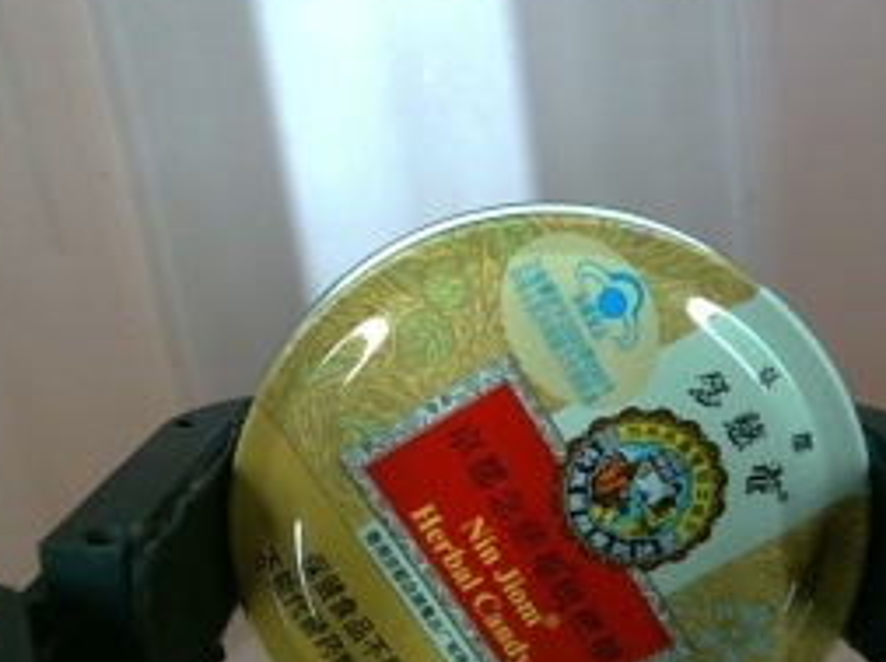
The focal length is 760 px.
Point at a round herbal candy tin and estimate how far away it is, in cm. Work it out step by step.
Location: (551, 471)
Endpoints: (232, 507), (866, 507)
Apparent span = 866 − 232 = 634 px
True span ≈ 6.0 cm
Depth = focal length × true span / apparent span = 760 × 6.0 / 634 = 7.2 cm
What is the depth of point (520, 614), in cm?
7.0
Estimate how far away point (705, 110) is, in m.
0.173
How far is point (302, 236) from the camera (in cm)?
17.8
